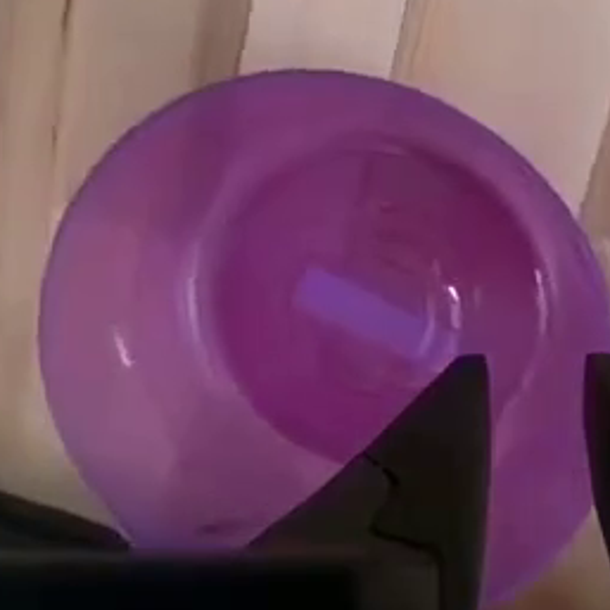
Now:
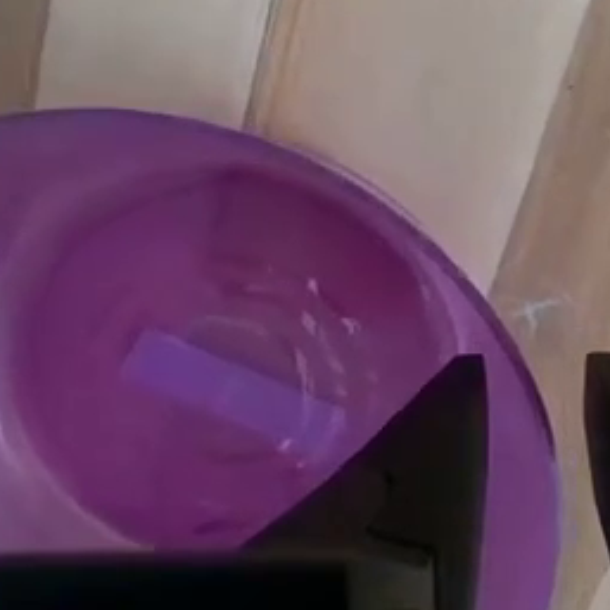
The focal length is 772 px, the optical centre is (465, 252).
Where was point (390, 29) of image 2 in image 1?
[492, 30]
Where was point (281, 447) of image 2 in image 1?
[407, 366]
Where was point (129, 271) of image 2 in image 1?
[299, 221]
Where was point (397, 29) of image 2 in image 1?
[497, 29]
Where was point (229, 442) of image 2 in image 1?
[370, 359]
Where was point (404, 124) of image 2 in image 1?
[504, 102]
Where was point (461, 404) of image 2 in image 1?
on the gripper
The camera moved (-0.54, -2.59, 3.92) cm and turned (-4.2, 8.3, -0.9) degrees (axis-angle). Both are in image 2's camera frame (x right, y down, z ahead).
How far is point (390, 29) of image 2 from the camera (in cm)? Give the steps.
In image 1: (492, 30)
Lens distortion: small
Corrected for the turn = (492, 30) rotated by (4.2, -8.3, 0.9) degrees = (383, -35)
Disparity in y = -35 - 29 = -64 px
Pixels from centre = -35 - 252 = -287 px
Depth = (focal length × move down - pixels from centre × move ahead) / disparity = (772 × (-2.59) - (-287) × 3.92) / (-64) = (-1999.48 - (-1125.04)) / (-64) = -874.44 / (-64) = 13.7 cm
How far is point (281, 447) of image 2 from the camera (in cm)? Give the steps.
In image 1: (407, 366)
Lens distortion: small
Corrected for the turn = (407, 366) rotated by (4.2, -8.3, 0.9) degrees = (292, 309)
Disparity in y = 309 - 447 = -138 px
Pixels from centre = 309 - 252 = 57 px
Depth = (focal length × move down - pixels from centre × move ahead) / disparity = (772 × (-2.59) - 57 × 3.92) / (-138) = (-1999.48 - 223.44) / (-138) = -2222.92 / (-138) = 16.1 cm
